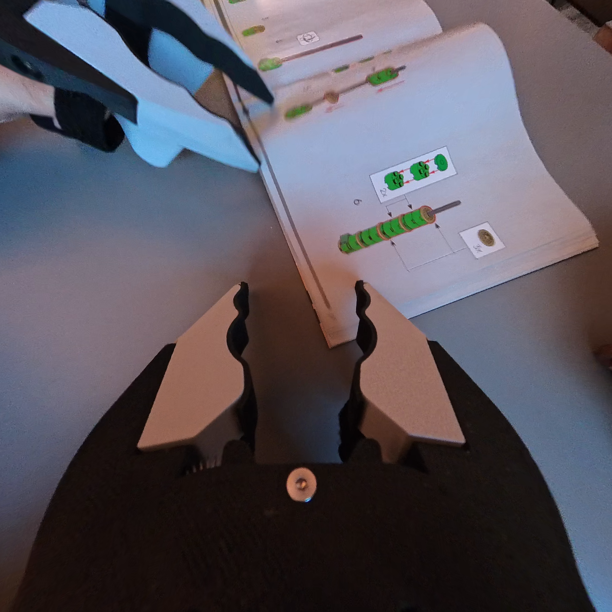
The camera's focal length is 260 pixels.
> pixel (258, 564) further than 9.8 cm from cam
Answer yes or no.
No.
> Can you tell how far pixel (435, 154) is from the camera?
17.6 cm.
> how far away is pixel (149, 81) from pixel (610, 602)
31.0 cm.
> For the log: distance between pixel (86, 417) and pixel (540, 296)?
26.6 cm.
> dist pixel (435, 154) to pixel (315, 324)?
14.3 cm.
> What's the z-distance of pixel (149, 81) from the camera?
12.0 cm.
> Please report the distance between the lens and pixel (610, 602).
11.1 cm.
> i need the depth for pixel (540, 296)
14.9 cm.
